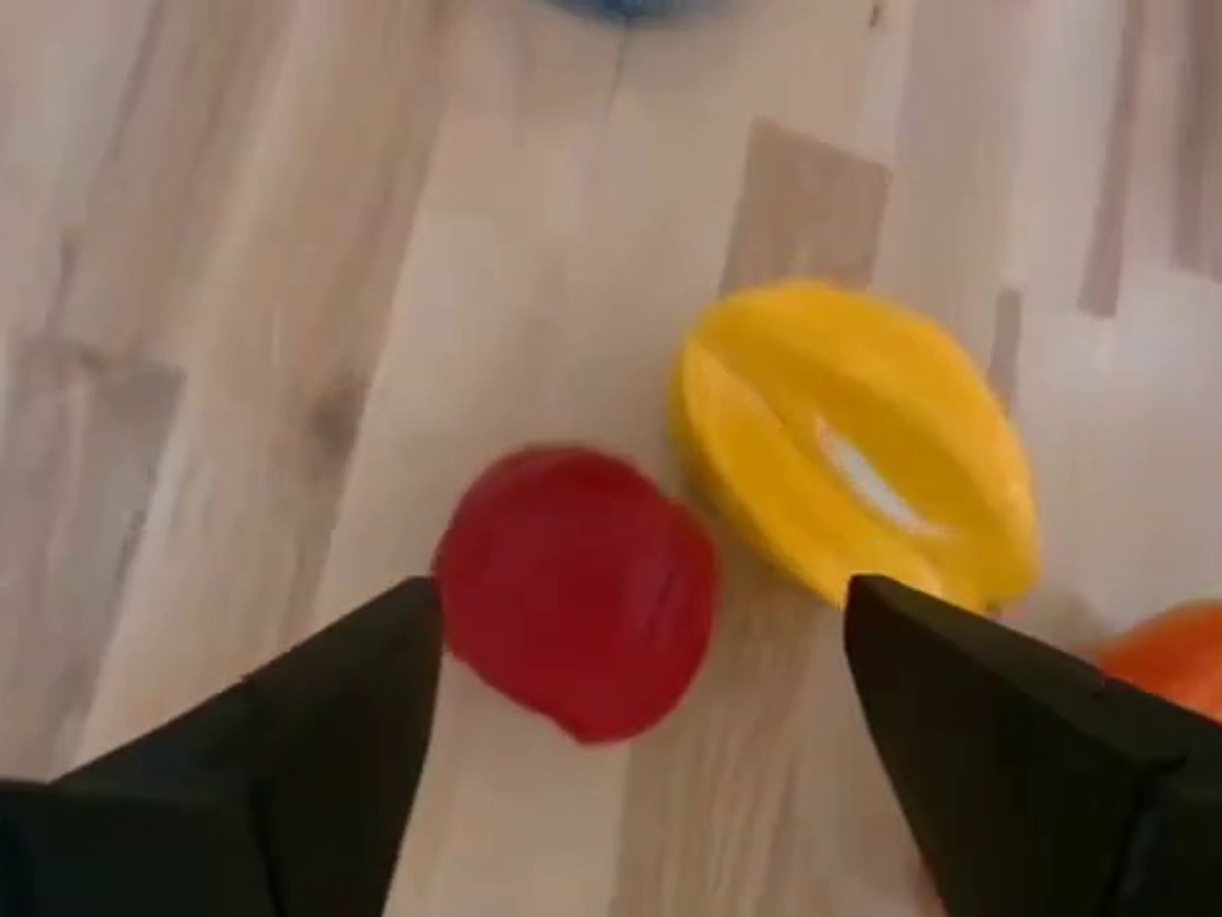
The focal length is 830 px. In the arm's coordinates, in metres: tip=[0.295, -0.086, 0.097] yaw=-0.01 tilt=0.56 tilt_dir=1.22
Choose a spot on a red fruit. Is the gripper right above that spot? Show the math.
Red fruit: pixel (579, 559)
Going straight down, the gripper lands at: (577, 610)
Offset right in the image ≈ 0.001 m
Offset up in the image ≈ 0.010 m
Image right, in the arm's axes = (cos(yaw), sin(yaw)) = (cos(-0.01), sin(-0.01)) = (1.000, -0.010)
Image up, in the arm's axes = (-sin(yaw), cos(yaw)) = (0.010, 1.000)
Move = offset right × image right + offset up × image up = 0.001 × (1.000, -0.010) + 0.010 × (0.010, 1.000) = (0.001, 0.010) m
New position = tip + move = (0.295, -0.086) + (0.001, 0.010) = (0.296, -0.076) m
Distance to move = √(0.001² + 0.010²) = 0.010 m
Lined up (within 0.02 m)? 0.010 < 0.02, so yes
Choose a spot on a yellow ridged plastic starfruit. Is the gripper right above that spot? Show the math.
Yellow ridged plastic starfruit: pixel (849, 447)
Going straight down, the gripper lands at: (577, 610)
Offset right in the image ≈ 0.064 m
Offset up in the image ≈ 0.036 m
Image right, in the arm's axes = (cos(yaw), sin(yaw)) = (cos(-0.01), sin(-0.01)) = (1.000, -0.010)
Image up, in the arm's axes = (-sin(yaw), cos(yaw)) = (0.010, 1.000)
Move = offset right × image right + offset up × image up = 0.064 × (1.000, -0.010) + 0.036 × (0.010, 1.000) = (0.064, 0.035) m
New position = tip + move = (0.295, -0.086) + (0.064, 0.035) = (0.359, -0.051) m
Distance to move = √(0.064² + 0.035²) = 0.073 m
Lined up (within 0.02 m)? 0.073 ≥ 0.02, so no
